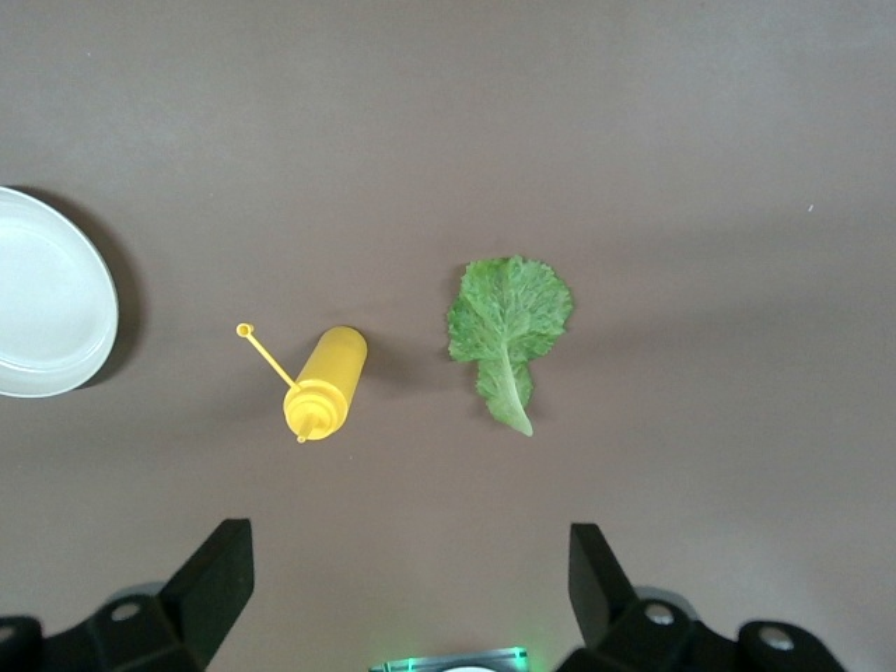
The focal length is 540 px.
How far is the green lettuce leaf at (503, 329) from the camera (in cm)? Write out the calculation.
Physical size ≈ 13.8 cm
Endpoints: (482, 395), (526, 259)
Size in the image = sqrt((526 - 482)^2 + (395 - 259)^2) = 143 px
Distance from the camera = focal length * physical size / size in the image = 540 * 13.8 / 143 = 52.1 cm
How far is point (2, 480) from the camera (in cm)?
57.3
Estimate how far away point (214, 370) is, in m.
0.54
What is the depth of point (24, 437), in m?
0.56
